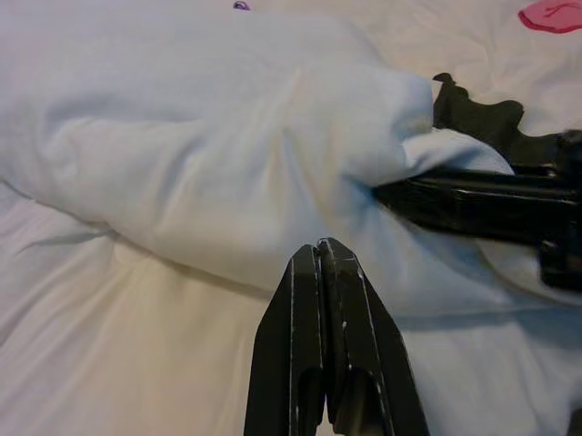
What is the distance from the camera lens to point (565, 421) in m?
0.15

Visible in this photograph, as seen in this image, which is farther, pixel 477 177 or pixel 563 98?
pixel 563 98

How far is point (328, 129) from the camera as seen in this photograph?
6.43 inches

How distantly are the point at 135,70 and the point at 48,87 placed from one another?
5.7 cm

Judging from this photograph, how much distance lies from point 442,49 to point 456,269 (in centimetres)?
24.5

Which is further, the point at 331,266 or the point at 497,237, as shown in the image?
the point at 497,237

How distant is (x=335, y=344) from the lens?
2.82 inches

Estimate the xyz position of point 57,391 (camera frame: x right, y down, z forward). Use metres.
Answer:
(-0.113, 0.083, 0.177)

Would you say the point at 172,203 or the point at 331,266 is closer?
the point at 331,266

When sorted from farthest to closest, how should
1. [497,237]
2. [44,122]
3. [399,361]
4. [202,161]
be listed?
[44,122] > [202,161] > [497,237] > [399,361]

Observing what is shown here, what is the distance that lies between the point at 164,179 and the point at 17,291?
10.8cm

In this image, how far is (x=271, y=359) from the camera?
68 millimetres

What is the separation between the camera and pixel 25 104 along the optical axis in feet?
0.78

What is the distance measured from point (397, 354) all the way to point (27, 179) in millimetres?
274

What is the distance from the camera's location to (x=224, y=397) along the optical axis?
0.17 metres

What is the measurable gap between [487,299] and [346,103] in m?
0.11

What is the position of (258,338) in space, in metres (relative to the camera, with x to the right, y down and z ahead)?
(-0.007, 0.023, 0.073)

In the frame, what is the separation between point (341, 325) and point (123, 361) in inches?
6.05

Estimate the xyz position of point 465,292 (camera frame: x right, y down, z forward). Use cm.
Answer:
(8.1, 3.5, 17.5)

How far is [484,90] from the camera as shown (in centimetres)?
29.6

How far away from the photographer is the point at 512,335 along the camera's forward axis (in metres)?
0.17

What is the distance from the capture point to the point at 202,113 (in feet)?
0.70

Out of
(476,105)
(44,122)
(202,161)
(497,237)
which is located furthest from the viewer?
(476,105)
